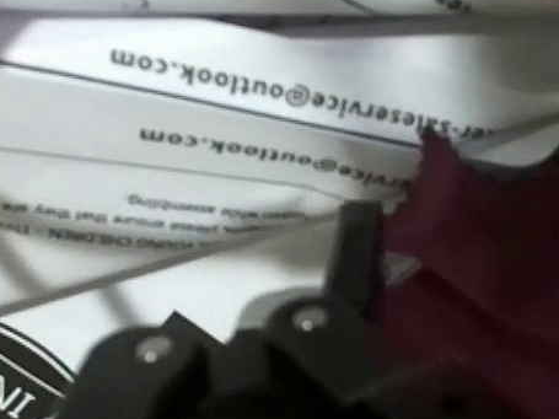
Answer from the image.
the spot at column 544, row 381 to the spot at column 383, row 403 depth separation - 11.0 centimetres.
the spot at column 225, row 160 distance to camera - 20.5 centimetres.
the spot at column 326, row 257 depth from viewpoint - 21.4 centimetres.
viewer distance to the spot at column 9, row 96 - 21.1 centimetres.
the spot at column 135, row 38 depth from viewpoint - 20.0 centimetres.
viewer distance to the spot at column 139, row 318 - 23.7 centimetres.
